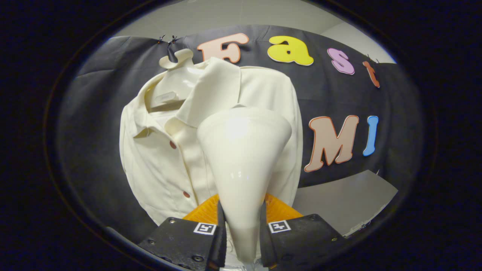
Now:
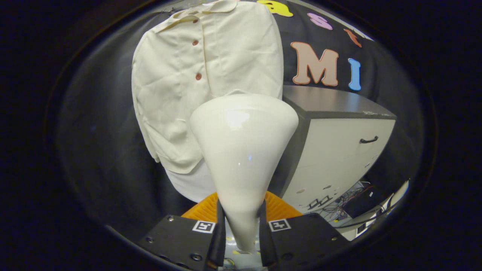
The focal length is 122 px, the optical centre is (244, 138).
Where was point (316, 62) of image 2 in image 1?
[333, 141]
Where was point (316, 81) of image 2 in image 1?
[329, 163]
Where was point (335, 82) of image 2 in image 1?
[349, 156]
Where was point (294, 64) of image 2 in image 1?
[309, 148]
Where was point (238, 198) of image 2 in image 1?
moved
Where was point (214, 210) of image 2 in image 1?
on the gripper
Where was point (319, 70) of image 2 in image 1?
[335, 149]
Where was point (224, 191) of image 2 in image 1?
moved
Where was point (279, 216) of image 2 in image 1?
on the gripper
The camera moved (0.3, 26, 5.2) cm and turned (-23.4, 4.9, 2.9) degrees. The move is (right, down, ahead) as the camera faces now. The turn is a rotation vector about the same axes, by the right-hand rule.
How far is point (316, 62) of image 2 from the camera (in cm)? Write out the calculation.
Match in image 1: (333, 141)
Lens distortion: too large to triangulate
Depth by eye: about 42.3 cm
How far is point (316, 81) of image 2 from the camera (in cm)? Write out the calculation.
Match in image 1: (329, 163)
Lens distortion: too large to triangulate
Depth by eye: about 50.1 cm
